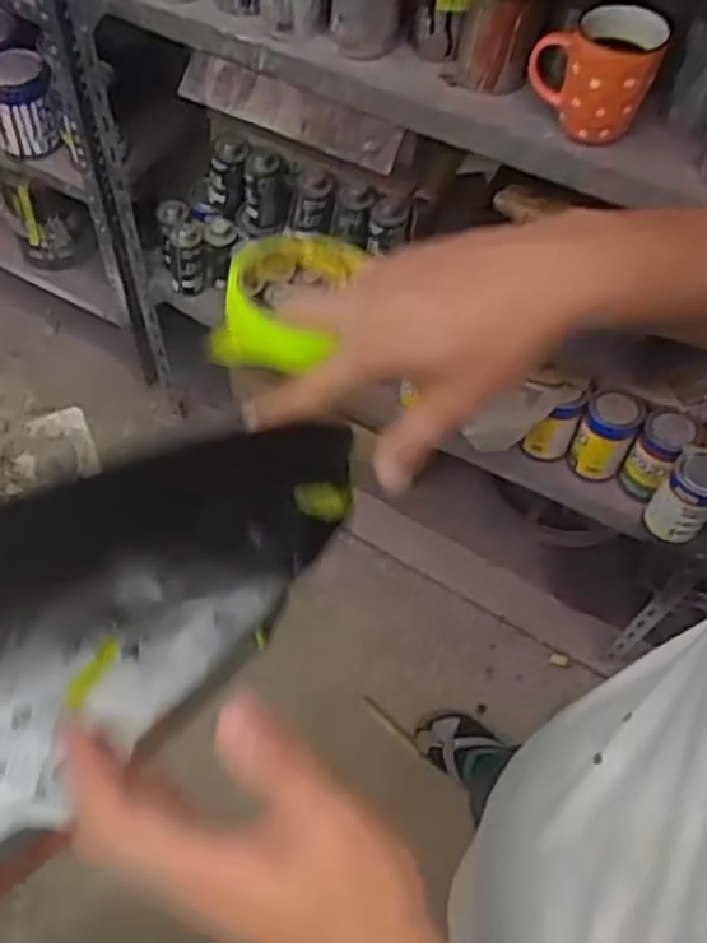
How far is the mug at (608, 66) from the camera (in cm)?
83.6
